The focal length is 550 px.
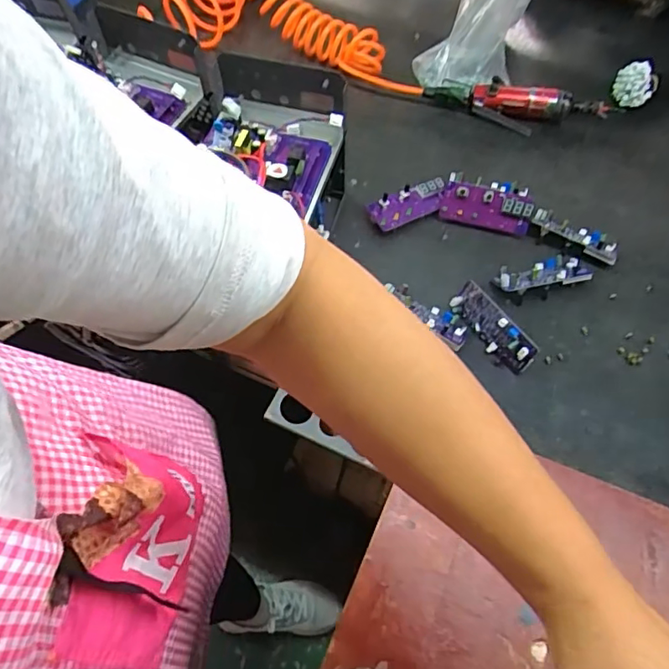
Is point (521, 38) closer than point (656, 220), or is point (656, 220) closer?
point (656, 220)

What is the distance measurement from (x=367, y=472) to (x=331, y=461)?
0.079 metres

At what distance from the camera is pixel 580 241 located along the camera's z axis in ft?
2.291

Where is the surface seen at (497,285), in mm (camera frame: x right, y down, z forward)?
(201, -60, 679)

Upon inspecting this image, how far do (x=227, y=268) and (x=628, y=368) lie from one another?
554 mm

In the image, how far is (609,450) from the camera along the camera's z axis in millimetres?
577

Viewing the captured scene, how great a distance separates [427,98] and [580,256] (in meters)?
0.342

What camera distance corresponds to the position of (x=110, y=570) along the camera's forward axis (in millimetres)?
402

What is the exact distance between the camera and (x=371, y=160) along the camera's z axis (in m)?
0.789

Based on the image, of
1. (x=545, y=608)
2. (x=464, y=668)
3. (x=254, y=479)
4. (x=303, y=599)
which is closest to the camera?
(x=545, y=608)

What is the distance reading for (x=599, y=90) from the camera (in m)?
0.886

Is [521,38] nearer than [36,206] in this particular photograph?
No

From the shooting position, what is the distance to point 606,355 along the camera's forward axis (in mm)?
641

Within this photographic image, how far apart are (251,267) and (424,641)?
367 millimetres

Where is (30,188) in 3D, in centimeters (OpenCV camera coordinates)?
(-9.4, -4.5, 17.0)

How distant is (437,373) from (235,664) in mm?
1090

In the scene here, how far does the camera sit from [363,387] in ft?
0.912

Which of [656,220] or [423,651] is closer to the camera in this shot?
[423,651]

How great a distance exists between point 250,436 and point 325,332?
3.399ft

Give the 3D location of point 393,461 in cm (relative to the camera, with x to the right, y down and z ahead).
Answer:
(3.1, 6.6, 28.7)

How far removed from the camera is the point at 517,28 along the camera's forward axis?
0.961 m

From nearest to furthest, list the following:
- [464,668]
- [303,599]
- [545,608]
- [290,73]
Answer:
[545,608]
[464,668]
[290,73]
[303,599]

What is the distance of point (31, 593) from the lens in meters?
0.219
